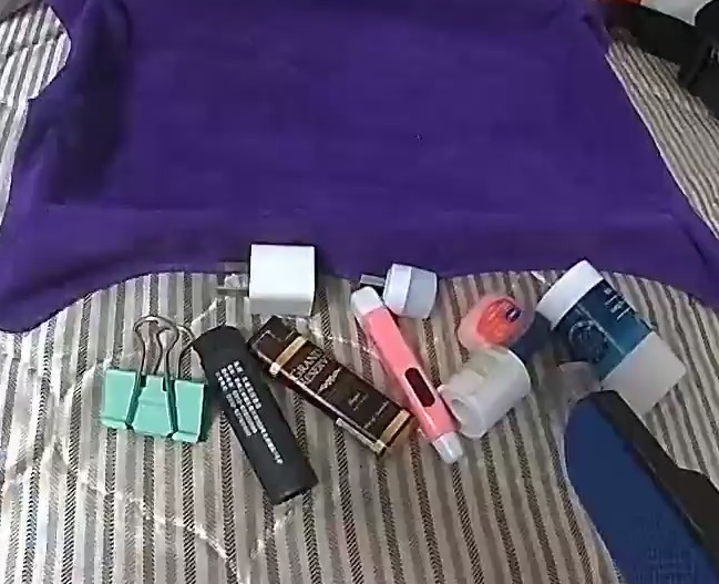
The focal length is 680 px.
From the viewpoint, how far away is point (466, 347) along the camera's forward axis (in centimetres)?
31.0

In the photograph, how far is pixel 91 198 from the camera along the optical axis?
0.308 m

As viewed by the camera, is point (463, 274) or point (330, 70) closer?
point (463, 274)

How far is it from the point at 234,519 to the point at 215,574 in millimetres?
24

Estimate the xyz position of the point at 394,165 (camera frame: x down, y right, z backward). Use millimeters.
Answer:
(-69, 20, -369)

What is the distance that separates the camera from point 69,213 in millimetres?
278

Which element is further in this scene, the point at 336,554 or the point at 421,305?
the point at 421,305

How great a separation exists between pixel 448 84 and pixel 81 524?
1.074 ft

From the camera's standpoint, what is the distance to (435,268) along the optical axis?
32.7 cm

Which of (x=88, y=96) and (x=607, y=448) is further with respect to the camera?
(x=88, y=96)

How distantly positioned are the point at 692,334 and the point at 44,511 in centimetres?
32.8

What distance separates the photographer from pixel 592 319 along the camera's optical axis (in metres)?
0.300

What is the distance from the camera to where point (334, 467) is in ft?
0.907

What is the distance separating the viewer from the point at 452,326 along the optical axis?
323mm

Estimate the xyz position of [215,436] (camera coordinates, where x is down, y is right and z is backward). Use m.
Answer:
(0.061, -0.059, -0.276)

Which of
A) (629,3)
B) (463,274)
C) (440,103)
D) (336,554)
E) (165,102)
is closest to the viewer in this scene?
(336,554)

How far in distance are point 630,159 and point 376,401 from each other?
217 mm

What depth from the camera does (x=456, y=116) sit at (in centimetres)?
39.8

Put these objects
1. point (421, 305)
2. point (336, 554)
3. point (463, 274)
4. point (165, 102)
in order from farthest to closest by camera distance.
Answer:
1. point (165, 102)
2. point (463, 274)
3. point (421, 305)
4. point (336, 554)

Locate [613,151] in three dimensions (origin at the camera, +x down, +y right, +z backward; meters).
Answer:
(-0.082, 0.158, -0.392)

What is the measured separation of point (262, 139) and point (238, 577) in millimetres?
230

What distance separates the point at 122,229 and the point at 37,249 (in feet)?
0.131

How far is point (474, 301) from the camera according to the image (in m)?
0.332
